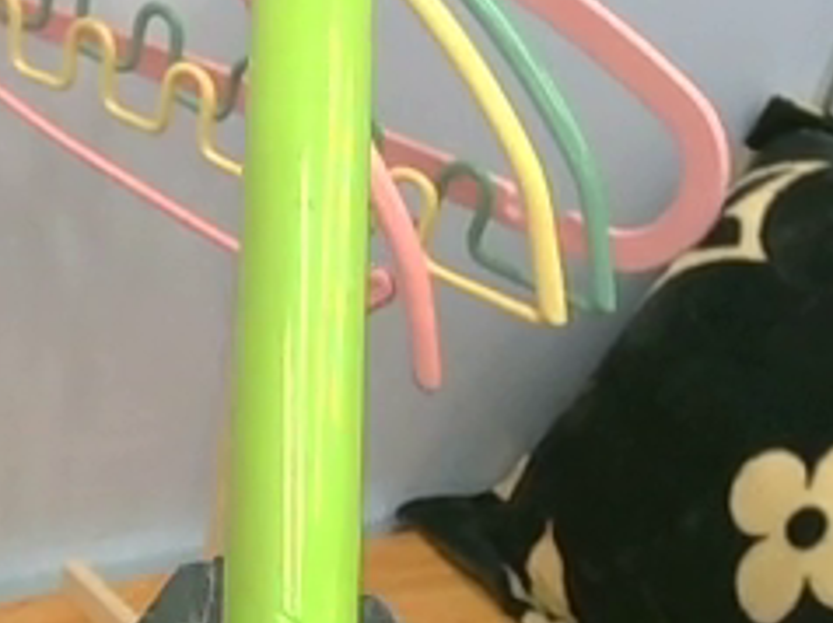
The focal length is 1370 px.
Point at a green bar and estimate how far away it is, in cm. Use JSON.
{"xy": [299, 330], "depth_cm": 11.7}
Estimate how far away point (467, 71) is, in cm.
43.9
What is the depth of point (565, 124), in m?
0.456
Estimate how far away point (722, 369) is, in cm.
82.0
